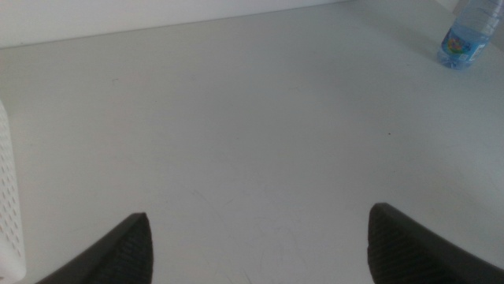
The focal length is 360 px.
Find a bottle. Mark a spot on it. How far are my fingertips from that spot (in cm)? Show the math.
Where the fingertips would meet: at (263, 235), depth ≈ 11.9 cm
Bottle: at (469, 34), depth ≈ 57.9 cm
Forward = object depth - fingertip depth = 57.9 - 11.9 = 46.0 cm
Right of the fingertips ≈ 34.8 cm
Down from the fingertips ≈ -20.5 cm
Total distance = sqrt(forward^2 + right^2 + down^2) = sqrt(46.0^2 + 34.8^2 + (-20.5)^2) = 61.2 cm
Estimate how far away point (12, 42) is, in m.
0.550
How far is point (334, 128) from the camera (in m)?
0.515
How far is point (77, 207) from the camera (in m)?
0.391
